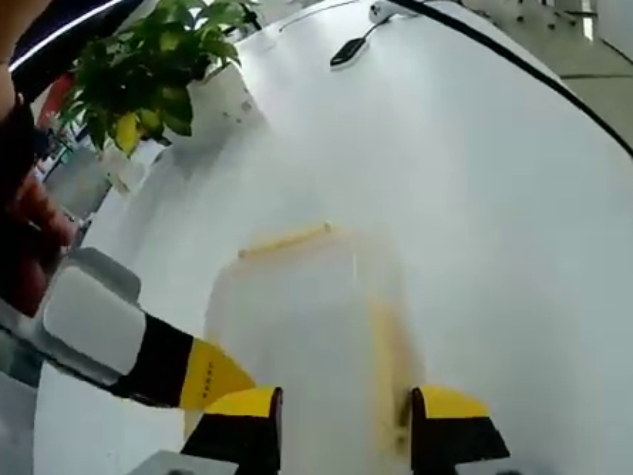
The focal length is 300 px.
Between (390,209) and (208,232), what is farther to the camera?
(208,232)

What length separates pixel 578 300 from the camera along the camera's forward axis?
13.0 cm

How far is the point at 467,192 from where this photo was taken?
216 millimetres

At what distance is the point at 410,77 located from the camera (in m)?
0.357

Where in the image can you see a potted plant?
(148,81)

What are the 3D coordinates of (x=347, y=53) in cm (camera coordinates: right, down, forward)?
(4.9, -34.4, 48.4)

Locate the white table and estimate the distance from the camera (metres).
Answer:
(509, 223), 0.184 metres

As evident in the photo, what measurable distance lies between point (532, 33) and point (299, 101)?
8.601 feet

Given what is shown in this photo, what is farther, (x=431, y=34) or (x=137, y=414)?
(x=431, y=34)

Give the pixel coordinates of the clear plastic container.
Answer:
(302, 369)

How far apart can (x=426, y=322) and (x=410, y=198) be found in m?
0.107

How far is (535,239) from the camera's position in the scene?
16.7cm

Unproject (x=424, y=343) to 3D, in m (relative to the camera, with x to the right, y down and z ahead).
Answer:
(0.067, 0.067, 0.172)

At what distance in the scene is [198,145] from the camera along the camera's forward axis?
1.750 ft

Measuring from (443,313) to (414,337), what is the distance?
0.079ft

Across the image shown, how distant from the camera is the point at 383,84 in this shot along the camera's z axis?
0.375 m

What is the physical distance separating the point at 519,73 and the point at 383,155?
0.217m

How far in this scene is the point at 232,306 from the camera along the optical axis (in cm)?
27.2

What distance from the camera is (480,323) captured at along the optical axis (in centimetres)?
16.0
